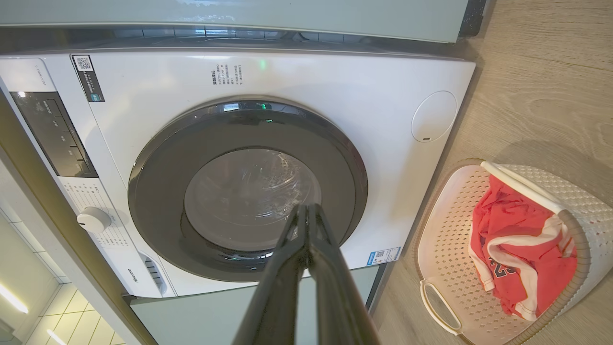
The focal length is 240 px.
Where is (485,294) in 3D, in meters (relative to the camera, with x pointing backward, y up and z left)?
(-0.447, -0.243, -0.356)

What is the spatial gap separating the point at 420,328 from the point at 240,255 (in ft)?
2.05

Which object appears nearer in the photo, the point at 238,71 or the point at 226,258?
the point at 238,71

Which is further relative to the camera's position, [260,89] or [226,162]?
[226,162]

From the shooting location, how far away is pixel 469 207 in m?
0.46

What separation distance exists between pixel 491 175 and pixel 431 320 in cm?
52.1

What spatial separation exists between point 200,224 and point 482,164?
55.1 centimetres

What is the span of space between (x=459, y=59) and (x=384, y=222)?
0.42m

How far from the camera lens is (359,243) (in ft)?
2.23

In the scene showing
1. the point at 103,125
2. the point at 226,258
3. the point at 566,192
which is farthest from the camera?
the point at 226,258

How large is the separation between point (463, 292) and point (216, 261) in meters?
0.55

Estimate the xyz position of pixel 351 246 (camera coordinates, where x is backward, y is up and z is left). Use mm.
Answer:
(-679, -217, -136)

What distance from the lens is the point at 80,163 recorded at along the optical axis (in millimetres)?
416

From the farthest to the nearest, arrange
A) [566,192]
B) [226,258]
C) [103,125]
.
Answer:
[226,258]
[103,125]
[566,192]

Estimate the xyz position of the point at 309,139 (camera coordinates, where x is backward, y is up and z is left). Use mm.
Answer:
(-437, 59, -9)

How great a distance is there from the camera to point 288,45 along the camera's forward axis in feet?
1.33

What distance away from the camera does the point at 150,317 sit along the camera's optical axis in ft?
2.23

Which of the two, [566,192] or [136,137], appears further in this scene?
[136,137]

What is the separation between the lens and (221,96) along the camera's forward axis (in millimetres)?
402

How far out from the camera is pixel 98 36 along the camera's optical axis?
37.3 cm

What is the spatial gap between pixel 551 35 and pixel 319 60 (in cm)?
38.3

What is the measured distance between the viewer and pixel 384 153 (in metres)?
0.53

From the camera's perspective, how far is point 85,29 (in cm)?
36.7
